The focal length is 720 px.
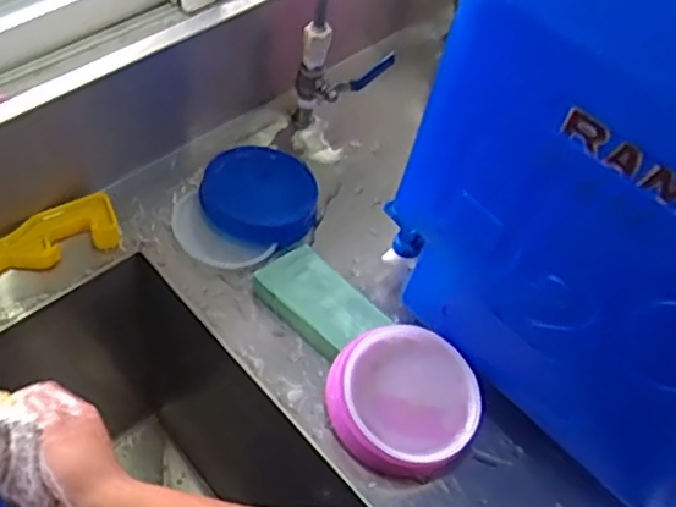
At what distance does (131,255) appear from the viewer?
69.5 centimetres

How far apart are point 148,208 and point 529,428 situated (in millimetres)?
406

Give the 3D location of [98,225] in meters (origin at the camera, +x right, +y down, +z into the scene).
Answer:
(-0.233, -0.027, 0.673)

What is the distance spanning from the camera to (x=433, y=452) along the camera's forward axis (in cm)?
59.1

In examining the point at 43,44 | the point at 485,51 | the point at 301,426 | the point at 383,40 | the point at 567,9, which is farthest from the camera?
the point at 383,40

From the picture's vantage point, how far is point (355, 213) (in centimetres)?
77.4

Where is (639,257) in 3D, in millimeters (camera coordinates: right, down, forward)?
(172, 2, 462)

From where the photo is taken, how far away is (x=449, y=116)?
0.53m

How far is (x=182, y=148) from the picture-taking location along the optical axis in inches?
31.45

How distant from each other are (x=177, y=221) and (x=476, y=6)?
370 millimetres

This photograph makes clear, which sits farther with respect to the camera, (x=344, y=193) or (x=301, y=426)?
(x=344, y=193)

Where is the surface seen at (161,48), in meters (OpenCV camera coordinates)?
(-0.182, -0.213, 0.723)

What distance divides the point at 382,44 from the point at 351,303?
440mm

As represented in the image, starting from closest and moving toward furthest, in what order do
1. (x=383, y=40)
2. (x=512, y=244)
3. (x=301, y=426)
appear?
(x=512, y=244) → (x=301, y=426) → (x=383, y=40)

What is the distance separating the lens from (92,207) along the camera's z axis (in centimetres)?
68.8

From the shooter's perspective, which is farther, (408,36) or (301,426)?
(408,36)

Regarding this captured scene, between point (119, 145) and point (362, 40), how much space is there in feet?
1.28

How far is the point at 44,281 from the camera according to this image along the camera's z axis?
69.8cm

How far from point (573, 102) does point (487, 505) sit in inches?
13.10

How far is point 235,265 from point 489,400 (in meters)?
0.26

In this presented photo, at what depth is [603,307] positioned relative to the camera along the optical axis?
50.3cm

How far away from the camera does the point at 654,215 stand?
0.44 m

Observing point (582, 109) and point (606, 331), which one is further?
point (606, 331)
